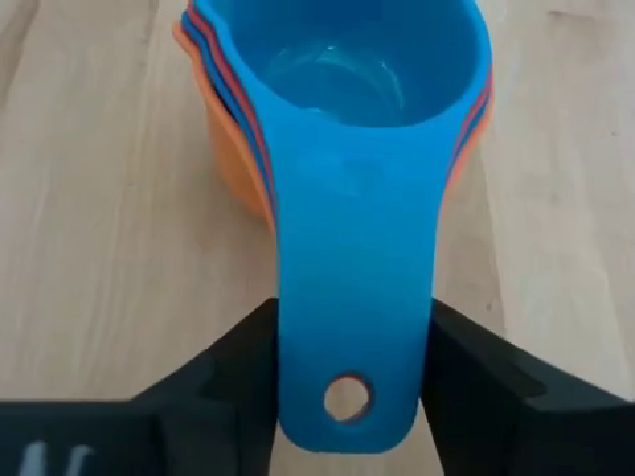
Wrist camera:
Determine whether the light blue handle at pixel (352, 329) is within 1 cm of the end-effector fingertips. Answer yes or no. no
